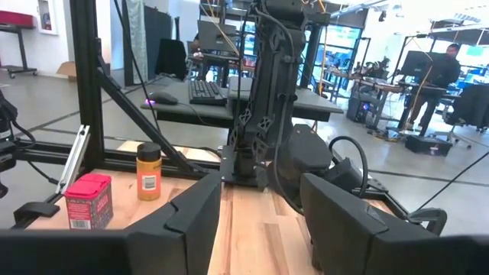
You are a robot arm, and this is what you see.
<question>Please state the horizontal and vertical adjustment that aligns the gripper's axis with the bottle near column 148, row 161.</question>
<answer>Left 19.3 cm / down 15.3 cm.</answer>
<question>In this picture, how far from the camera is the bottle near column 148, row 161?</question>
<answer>47.7 cm.</answer>
